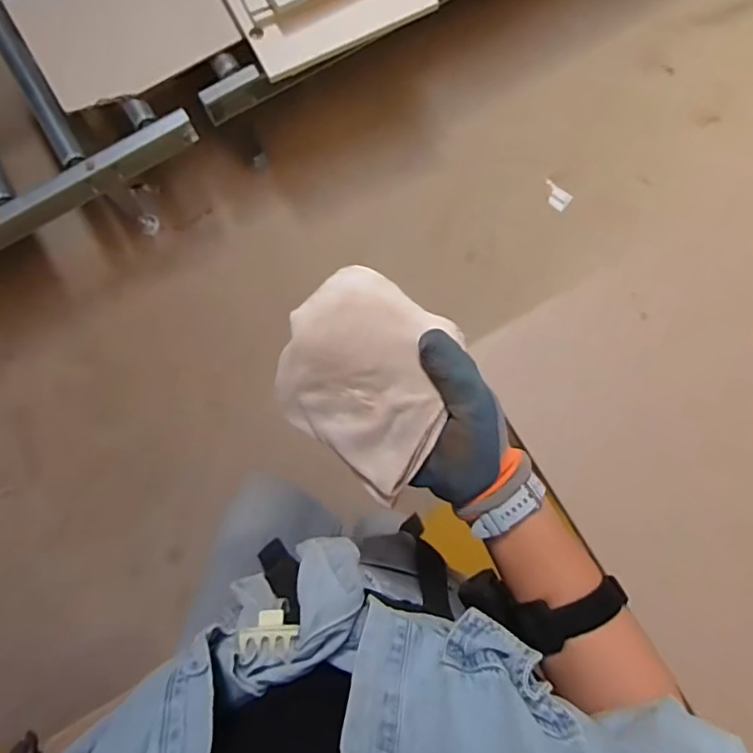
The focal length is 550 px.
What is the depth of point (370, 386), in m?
0.388
